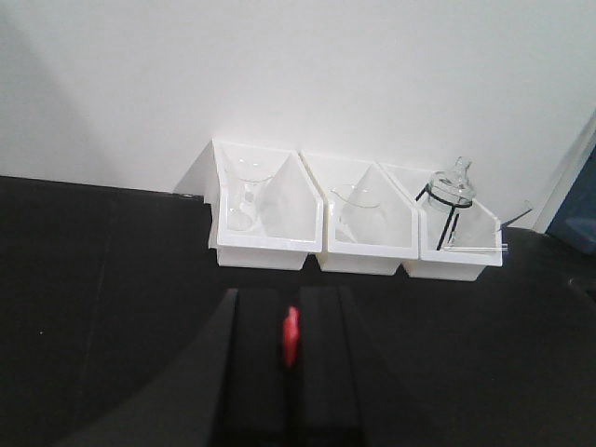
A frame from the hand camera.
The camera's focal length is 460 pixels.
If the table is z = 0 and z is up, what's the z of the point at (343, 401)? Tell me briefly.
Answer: It's 350 mm up.
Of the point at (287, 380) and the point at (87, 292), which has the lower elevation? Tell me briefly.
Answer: The point at (87, 292) is lower.
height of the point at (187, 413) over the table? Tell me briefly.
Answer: It's 349 mm up.
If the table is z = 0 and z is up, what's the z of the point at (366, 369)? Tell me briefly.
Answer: Its height is 349 mm.
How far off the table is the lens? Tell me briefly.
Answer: The camera is at 411 mm.
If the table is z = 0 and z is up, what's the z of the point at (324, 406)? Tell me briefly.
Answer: Its height is 349 mm.
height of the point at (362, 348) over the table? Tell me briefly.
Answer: It's 347 mm up.
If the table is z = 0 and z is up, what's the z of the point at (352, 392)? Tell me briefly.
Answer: It's 350 mm up.
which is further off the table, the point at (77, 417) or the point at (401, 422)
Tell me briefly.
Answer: The point at (401, 422) is higher.
